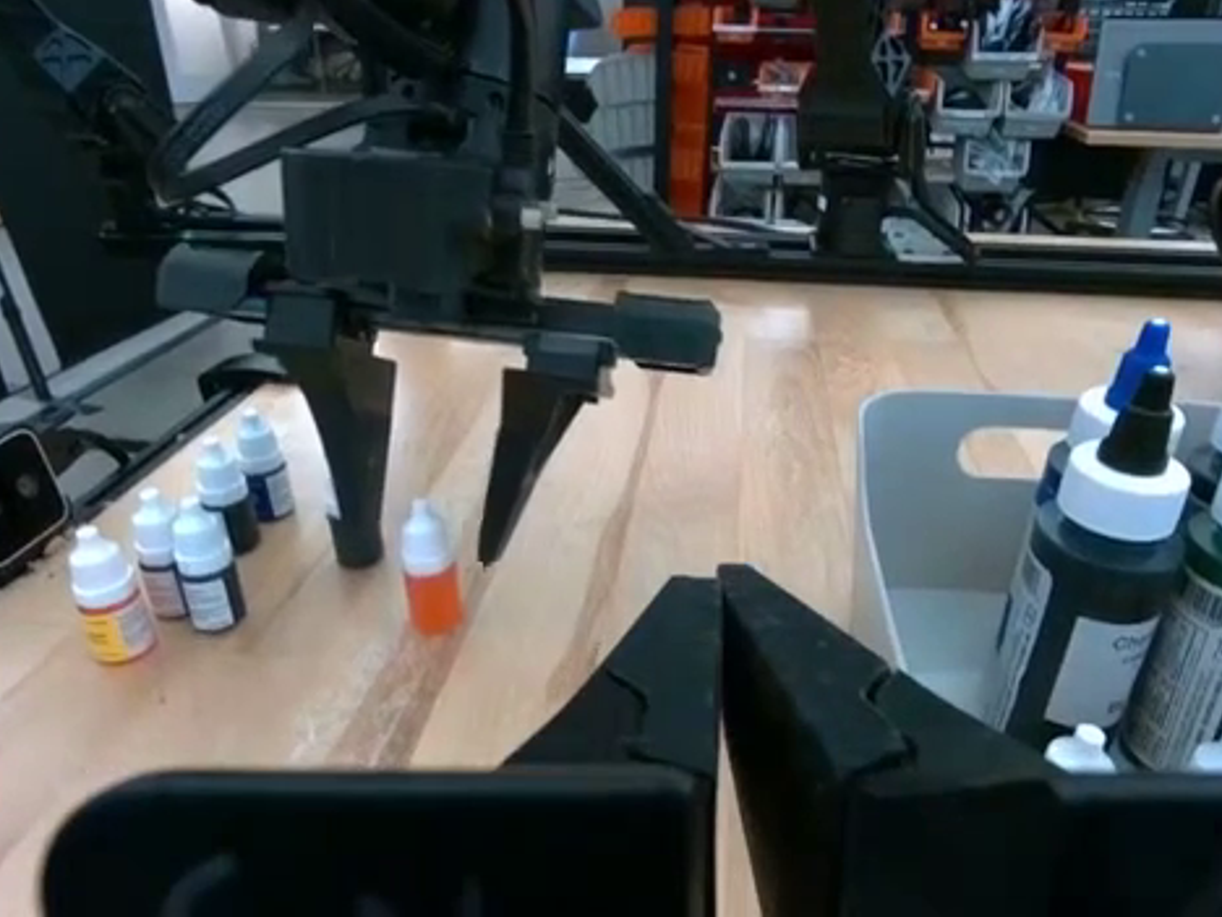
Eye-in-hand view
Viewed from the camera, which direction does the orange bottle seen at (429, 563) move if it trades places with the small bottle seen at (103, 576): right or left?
left

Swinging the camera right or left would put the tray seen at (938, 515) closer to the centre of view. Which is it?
right

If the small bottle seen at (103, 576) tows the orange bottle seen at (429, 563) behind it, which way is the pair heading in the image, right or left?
left

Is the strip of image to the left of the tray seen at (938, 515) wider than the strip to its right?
yes

